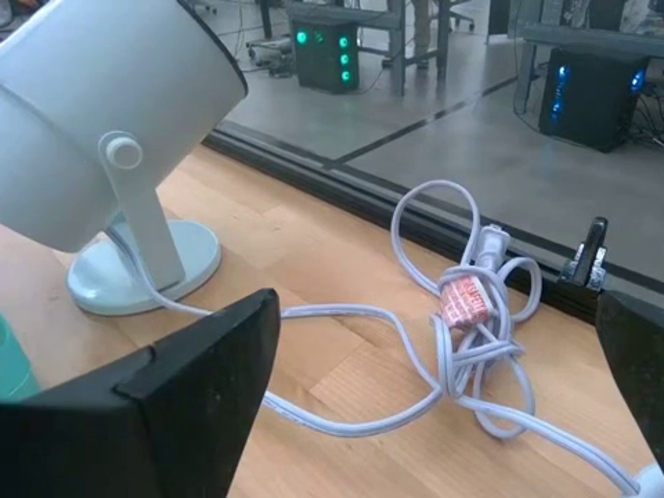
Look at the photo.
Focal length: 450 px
* **the lamp at [107, 139] side relative to gripper (left/right):** left
